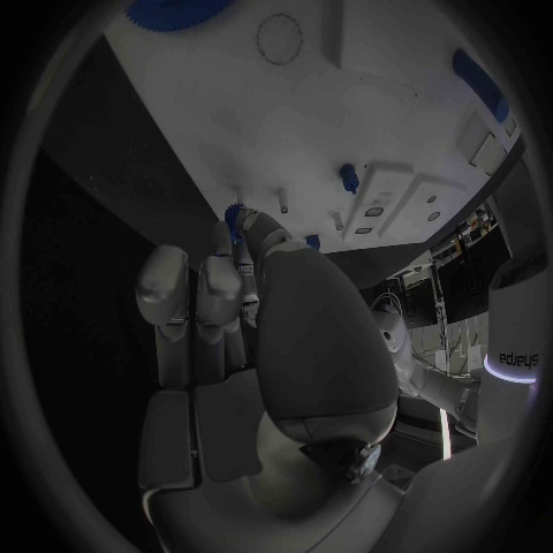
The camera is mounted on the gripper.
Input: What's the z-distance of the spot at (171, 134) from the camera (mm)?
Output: The depth is 76 millimetres.
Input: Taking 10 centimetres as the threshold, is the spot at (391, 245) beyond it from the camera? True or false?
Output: true
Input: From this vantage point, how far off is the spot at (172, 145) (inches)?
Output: The depth is 3 inches.
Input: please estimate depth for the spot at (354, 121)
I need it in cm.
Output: Close to 8 centimetres.
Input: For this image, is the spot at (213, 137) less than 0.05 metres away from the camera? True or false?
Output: false
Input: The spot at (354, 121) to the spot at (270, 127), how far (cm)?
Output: My estimate is 6 centimetres.
